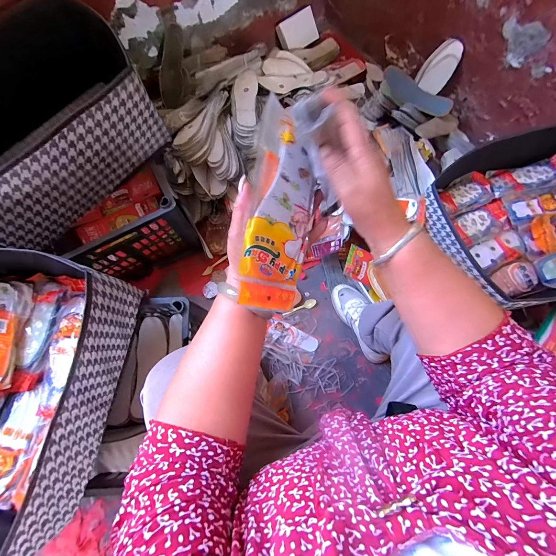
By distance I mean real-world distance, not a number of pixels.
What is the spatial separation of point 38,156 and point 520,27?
119.3 centimetres

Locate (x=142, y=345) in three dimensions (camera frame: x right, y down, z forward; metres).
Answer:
(-0.320, 0.159, 0.644)

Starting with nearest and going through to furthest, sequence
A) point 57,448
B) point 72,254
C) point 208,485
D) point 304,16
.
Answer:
point 208,485 < point 57,448 < point 72,254 < point 304,16

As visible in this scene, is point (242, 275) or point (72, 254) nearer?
point (242, 275)

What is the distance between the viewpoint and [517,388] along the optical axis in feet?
0.79

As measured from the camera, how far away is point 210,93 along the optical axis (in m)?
0.76

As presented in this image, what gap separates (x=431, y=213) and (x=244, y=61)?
2.247 feet

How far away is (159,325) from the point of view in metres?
0.65

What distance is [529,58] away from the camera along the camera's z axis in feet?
2.48

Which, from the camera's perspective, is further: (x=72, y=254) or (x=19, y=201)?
(x=72, y=254)

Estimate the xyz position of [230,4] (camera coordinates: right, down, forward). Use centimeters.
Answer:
(-15.4, -89.5, 88.7)

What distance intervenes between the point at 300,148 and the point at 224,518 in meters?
0.37

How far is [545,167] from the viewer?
2.230 ft

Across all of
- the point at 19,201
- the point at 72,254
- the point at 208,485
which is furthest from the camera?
the point at 72,254

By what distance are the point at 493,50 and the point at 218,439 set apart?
3.960ft

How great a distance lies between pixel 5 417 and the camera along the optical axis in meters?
0.51

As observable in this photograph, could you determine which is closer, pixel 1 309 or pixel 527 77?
pixel 1 309

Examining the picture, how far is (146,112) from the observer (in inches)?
21.98

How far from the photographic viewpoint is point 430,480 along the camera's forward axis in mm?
197

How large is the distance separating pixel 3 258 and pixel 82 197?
198 mm

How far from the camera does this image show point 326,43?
1.09 metres

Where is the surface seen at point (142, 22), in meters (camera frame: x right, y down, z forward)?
(-0.384, -0.725, 0.769)

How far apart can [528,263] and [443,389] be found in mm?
499
